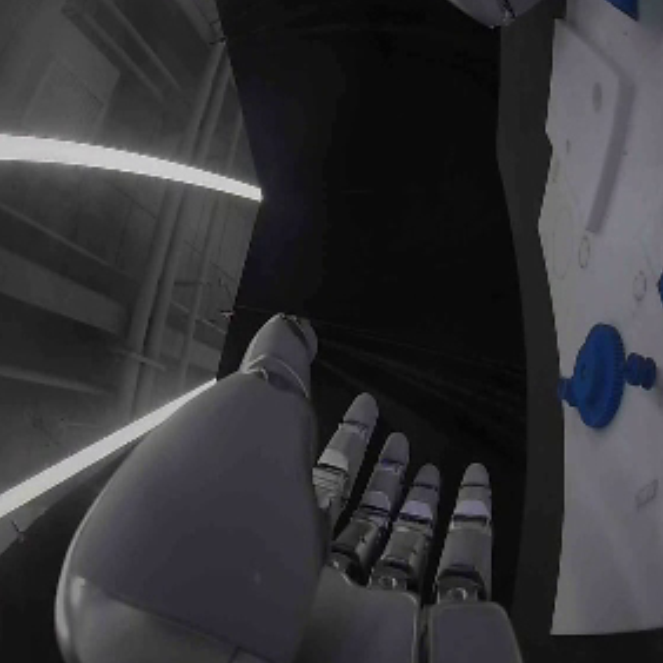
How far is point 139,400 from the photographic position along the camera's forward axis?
184.8 centimetres

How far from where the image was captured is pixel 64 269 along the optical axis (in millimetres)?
1570

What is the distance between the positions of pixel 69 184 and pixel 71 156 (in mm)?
730

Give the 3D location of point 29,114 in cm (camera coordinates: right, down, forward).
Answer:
(-170.2, -114.0, 118.3)

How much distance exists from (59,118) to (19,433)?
1704 mm

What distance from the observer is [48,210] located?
141.4 cm

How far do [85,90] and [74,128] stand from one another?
0.232 meters

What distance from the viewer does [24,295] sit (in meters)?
1.229

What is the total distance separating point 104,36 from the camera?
143.2 cm

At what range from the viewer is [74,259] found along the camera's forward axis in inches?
63.68

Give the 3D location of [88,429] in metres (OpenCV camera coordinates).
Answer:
(-1.717, 0.545, 1.786)

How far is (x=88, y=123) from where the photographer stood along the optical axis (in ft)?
5.076

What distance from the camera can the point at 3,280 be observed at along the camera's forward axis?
1113 millimetres

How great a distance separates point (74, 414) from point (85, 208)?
1.173m

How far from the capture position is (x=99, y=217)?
1.739 metres

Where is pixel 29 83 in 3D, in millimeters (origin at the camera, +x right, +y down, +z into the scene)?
(-1689, -1297, 1135)
